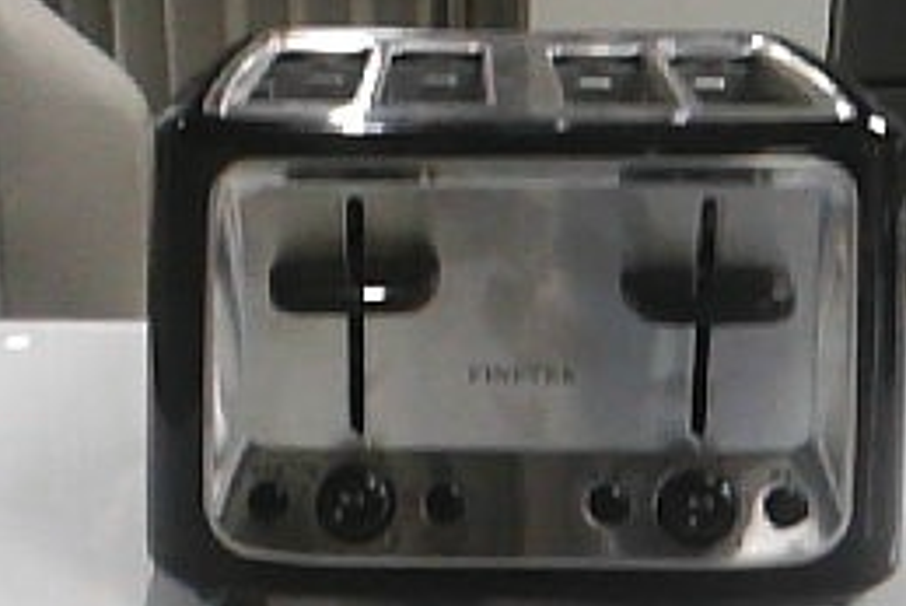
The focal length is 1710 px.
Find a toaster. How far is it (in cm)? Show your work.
Location: (529, 310)
Opposite edges: (151, 312), (903, 320)
Size in the image = √((903 - 151)² + (320 - 312)²) = 752 px
Physical size ≈ 25.1 cm
Distance from the camera = focal length · physical size / size in the image = 1710 · 25.1 / 752 = 57.1 cm
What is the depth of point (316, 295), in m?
0.56
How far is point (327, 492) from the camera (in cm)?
58.3
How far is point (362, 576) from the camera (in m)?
0.59
